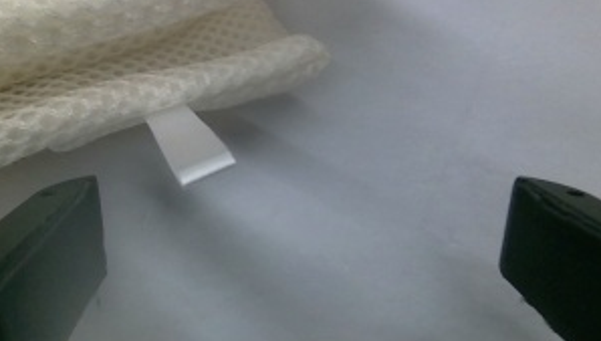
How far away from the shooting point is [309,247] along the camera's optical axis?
4.58 inches

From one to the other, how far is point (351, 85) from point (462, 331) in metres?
0.077

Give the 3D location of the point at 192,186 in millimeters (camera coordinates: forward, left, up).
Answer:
(126, 32, -5)

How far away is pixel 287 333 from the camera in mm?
107

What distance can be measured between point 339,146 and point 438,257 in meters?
0.041

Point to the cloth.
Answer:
(37,35)

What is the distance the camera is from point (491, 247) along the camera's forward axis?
0.122m

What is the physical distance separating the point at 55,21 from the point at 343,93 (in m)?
0.086

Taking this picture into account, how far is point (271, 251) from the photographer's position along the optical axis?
11.6 cm

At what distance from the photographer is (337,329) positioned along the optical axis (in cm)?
10.8

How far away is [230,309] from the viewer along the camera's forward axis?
4.29 inches

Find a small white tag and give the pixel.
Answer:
[188, 146]

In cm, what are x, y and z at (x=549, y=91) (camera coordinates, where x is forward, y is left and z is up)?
(14.0, -7.6, 2.4)

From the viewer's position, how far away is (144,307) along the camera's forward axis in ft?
0.359

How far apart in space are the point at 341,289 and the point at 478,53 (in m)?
0.091

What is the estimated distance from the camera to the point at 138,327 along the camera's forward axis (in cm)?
10.7
